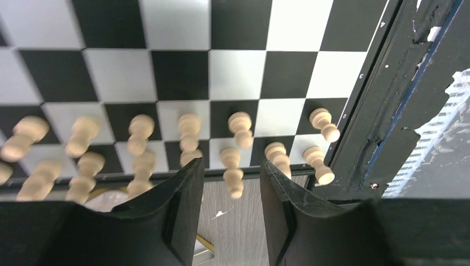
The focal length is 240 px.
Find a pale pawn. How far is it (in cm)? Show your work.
Position in the image: (142, 123)
Edges: (128, 130), (147, 138)
Apparent span = sqrt((147 - 128)^2 + (138 - 130)^2) = 21 px
Actual span: about 1.5 cm
Depth = focal length * actual span / apparent span = 240 * 1.5 / 21 = 17.1 cm
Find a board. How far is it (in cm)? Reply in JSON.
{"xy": [113, 60], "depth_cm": 14.1}
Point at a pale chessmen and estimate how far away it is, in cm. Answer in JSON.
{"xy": [31, 127], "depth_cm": 15.4}
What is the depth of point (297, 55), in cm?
15.6
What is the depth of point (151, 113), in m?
0.168
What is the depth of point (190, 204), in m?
0.108
